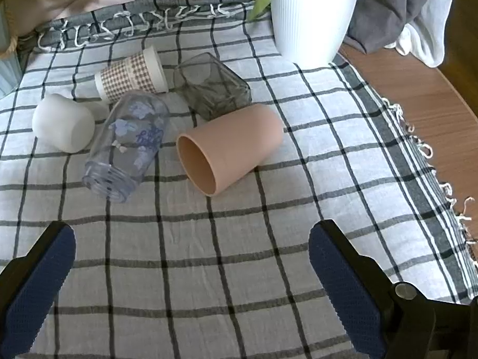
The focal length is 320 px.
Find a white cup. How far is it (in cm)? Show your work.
Position in the image: (62, 121)
Endpoints: (53, 146), (74, 100)
Apparent size = sqrt((74 - 53)^2 + (146 - 100)^2) = 51 px
Real size: about 6.4 cm
Distance = focal length * real size / apparent size = 320 * 6.4 / 51 = 40.2 cm
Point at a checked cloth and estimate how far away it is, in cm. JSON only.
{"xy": [190, 301], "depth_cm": 28.2}
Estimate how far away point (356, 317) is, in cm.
7.0
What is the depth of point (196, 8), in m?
0.59
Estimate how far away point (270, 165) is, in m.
0.38
